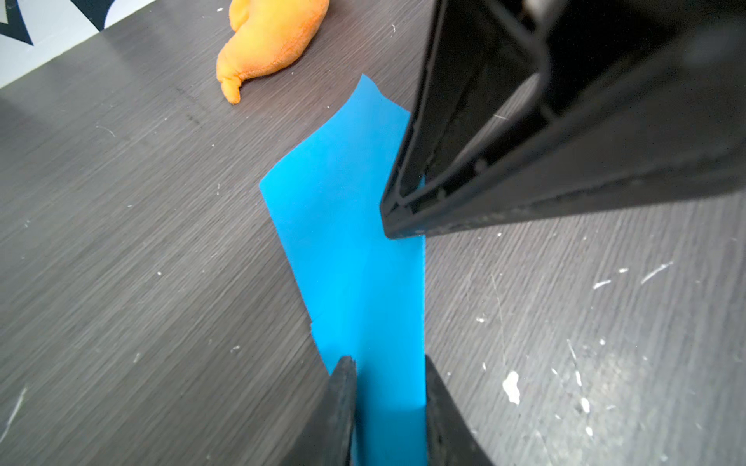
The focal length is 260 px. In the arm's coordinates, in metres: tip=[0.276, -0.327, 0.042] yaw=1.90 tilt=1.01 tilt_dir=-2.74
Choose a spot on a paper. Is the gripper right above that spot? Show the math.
Paper: pixel (319, 196)
Spot straight below the gripper: (383, 375)
Error right in the image ≈ -0.039 m
Error up in the image ≈ 0.091 m
Image right, in the arm's axes = (cos(yaw), sin(yaw)) = (cos(1.90), sin(1.90)) = (-0.323, 0.946)
Image up, in the arm's axes = (-sin(yaw), cos(yaw)) = (-0.946, -0.323)
Move = error right × image right + error up × image up = -0.039 × (-0.323, 0.946) + 0.091 × (-0.946, -0.323) = (-0.073, -0.066) m
New position = tip + move = (0.276, -0.327) + (-0.073, -0.066) = (0.203, -0.393) m
Distance to move = √((-0.073)² + (-0.066)²) = 0.098 m
Lined up (within 0.02 m)? 0.098 ≥ 0.02, so no
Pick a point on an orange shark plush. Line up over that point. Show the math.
Orange shark plush: pixel (276, 26)
Spot straight below the gripper: (383, 375)
Error right in the image ≈ -0.078 m
Error up in the image ≈ 0.222 m
Image right, in the arm's axes = (cos(yaw), sin(yaw)) = (cos(1.90), sin(1.90)) = (-0.323, 0.946)
Image up, in the arm's axes = (-sin(yaw), cos(yaw)) = (-0.946, -0.323)
Move = error right × image right + error up × image up = -0.078 × (-0.323, 0.946) + 0.222 × (-0.946, -0.323) = (-0.185, -0.145) m
New position = tip + move = (0.276, -0.327) + (-0.185, -0.145) = (0.091, -0.472) m
Distance to move = √((-0.185)² + (-0.145)²) = 0.235 m
Lined up before the move (within 0.02 m)? 0.235 ≥ 0.02, so no
